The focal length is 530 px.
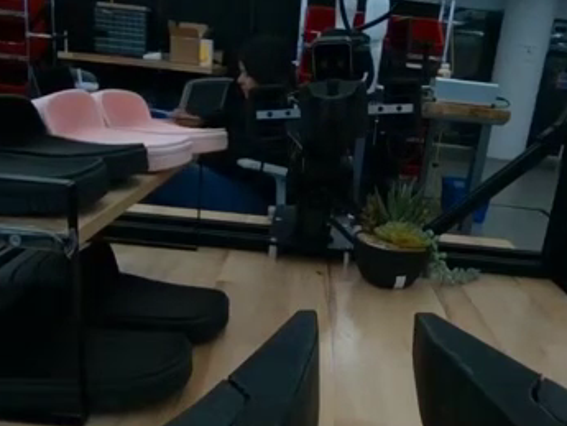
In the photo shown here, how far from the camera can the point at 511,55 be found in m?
4.865

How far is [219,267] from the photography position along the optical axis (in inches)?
28.10

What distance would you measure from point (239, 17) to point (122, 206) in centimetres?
450.2

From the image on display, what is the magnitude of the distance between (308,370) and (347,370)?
1.387 ft

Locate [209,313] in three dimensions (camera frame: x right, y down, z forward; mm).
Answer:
(-71, 97, 511)

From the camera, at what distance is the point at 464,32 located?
4.881 metres

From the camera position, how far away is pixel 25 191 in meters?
0.348

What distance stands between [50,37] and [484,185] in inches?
157.88

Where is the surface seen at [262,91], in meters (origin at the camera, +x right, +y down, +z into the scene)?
(-0.023, -0.135, 0.608)

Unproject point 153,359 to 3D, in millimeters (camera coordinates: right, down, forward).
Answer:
(-104, 118, 427)

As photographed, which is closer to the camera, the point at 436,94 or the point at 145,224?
the point at 145,224

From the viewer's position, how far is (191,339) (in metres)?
0.503

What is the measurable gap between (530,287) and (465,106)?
1915mm

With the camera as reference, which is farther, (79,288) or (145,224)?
(145,224)

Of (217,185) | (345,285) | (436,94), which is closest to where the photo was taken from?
(345,285)

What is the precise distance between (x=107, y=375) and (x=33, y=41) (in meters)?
4.129

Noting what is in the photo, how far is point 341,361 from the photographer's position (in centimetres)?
49.9

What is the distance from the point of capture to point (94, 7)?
168.23 inches

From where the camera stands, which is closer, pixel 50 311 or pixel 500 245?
pixel 50 311

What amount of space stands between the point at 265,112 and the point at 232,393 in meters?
0.555

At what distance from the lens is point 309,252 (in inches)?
30.81

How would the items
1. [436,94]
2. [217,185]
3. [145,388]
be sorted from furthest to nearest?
[436,94], [217,185], [145,388]

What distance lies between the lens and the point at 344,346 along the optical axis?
525 millimetres
